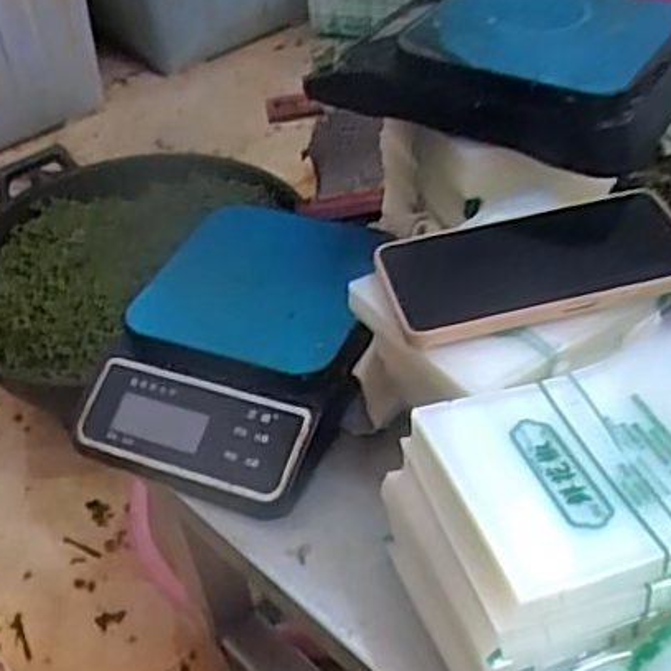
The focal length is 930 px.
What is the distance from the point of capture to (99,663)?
976 millimetres

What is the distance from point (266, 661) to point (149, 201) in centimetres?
79.1

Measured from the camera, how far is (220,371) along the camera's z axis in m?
0.568

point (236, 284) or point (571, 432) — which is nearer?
point (571, 432)

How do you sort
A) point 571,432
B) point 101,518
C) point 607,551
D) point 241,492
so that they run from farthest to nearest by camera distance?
point 101,518 > point 241,492 > point 571,432 > point 607,551

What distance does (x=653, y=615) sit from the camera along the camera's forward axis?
40.0 cm

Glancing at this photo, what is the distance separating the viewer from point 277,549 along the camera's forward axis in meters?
0.515

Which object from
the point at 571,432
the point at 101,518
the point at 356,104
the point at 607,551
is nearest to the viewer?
the point at 607,551

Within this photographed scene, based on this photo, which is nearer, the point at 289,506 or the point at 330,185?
the point at 289,506

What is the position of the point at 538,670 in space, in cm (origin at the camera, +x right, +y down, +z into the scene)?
(8.6, 14.2, 39.2)

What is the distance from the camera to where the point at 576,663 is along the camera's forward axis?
401mm

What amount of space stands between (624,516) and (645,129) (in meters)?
0.278

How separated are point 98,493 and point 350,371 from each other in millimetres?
698

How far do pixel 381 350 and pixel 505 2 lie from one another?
26.3cm

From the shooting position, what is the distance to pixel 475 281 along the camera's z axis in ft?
2.093

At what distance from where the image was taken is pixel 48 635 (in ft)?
3.328

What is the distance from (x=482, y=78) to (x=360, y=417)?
21.6 cm

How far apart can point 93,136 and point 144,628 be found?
1284mm

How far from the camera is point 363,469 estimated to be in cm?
56.8

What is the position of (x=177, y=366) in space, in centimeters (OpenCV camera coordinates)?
(-9.8, 1.9, 57.5)

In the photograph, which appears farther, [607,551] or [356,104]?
[356,104]

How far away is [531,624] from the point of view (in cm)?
36.5

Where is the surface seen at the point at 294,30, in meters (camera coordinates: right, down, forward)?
(-0.104, -0.769, 2.371)
